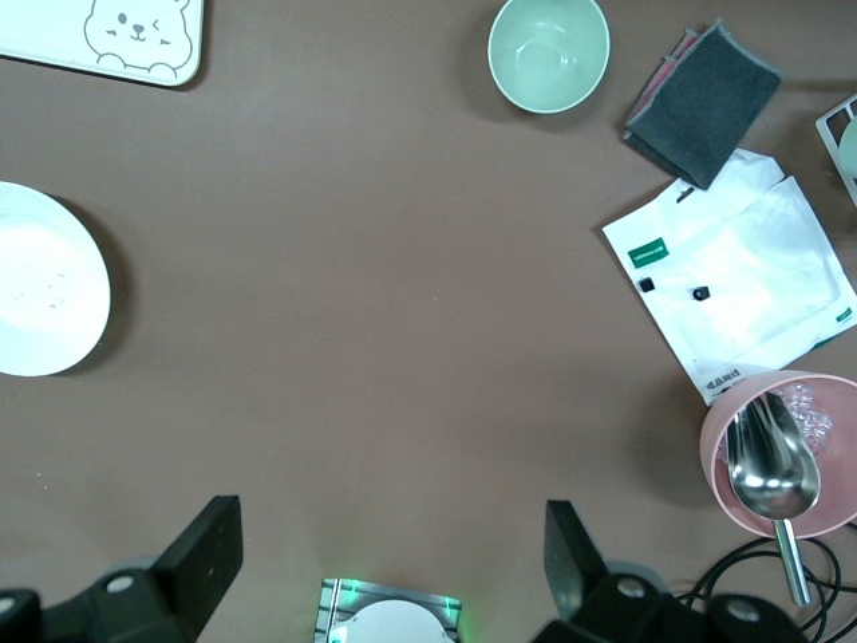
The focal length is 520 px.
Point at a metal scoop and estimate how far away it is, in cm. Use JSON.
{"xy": [774, 476], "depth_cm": 59.0}
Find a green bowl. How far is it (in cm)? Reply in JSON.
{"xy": [549, 46], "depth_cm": 54.6}
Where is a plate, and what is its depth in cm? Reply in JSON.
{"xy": [55, 281], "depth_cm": 61.3}
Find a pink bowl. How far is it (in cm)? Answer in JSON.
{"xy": [834, 394], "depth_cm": 58.5}
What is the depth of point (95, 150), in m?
0.59
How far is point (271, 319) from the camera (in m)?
0.63
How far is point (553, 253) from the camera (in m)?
0.61
